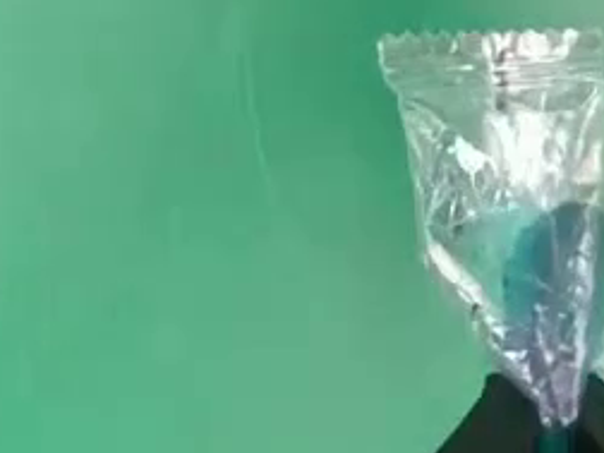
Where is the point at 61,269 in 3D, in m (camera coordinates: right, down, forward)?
(-0.047, 0.009, 0.169)

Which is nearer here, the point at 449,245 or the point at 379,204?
the point at 449,245

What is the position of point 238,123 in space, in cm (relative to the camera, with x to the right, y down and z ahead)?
(-1.1, -1.9, 15.4)

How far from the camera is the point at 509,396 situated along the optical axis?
0.090 meters

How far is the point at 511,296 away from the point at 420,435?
0.270 ft

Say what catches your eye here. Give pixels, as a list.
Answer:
- small clear-wrapped candy [521, 219]
- clear wrapper [547, 384]

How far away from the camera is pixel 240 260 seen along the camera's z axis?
0.162 meters

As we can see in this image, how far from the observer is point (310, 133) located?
0.152m

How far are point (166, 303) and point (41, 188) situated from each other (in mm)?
32

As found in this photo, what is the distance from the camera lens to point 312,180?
0.508ft

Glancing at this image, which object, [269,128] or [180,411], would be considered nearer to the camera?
[269,128]

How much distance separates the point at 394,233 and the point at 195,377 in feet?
0.177

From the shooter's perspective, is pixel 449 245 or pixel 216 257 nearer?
pixel 449 245

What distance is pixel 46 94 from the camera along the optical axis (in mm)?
157

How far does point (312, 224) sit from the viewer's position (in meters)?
0.157

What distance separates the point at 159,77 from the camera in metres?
0.153

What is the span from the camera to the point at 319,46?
0.147m
